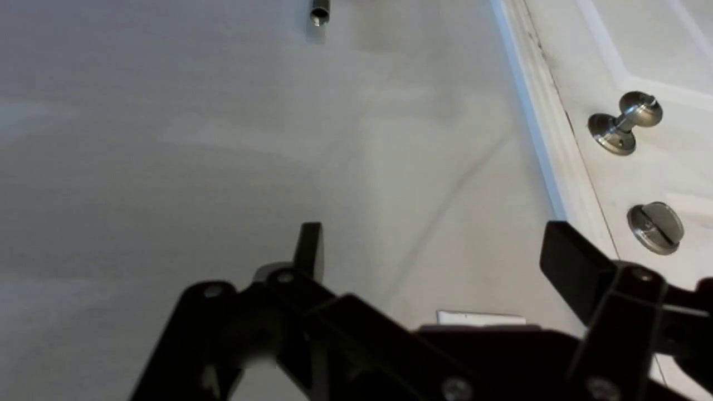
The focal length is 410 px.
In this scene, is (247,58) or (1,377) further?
(247,58)

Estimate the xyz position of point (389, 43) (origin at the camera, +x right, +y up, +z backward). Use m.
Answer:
(0.039, 0.197, -0.508)

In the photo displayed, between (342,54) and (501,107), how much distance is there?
0.205 meters

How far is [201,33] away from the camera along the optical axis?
42.7cm

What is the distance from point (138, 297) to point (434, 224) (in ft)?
0.815

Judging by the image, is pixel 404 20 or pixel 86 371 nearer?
pixel 86 371

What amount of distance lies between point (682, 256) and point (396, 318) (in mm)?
376

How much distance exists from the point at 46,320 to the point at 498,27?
0.628m

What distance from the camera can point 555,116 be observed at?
52.0cm

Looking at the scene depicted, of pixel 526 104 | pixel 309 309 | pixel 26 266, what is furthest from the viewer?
pixel 526 104

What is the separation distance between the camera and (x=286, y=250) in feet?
1.084

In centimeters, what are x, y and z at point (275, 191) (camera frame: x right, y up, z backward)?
(-7.2, 0.9, -35.5)

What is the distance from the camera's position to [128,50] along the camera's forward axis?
1.277ft

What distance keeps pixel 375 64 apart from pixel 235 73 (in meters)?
0.162

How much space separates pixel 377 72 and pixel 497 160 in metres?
0.168

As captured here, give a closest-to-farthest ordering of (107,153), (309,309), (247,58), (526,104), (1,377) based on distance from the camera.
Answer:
(309,309) → (1,377) → (107,153) → (247,58) → (526,104)

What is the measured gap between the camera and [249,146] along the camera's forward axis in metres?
0.370

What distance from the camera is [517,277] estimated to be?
0.378 metres

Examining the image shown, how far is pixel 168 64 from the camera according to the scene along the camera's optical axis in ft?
1.289

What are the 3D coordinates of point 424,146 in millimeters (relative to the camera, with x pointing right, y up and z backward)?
(70, 58, -432)

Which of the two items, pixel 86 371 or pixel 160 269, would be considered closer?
pixel 86 371

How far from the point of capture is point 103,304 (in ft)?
0.913

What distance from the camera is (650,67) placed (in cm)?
66.6
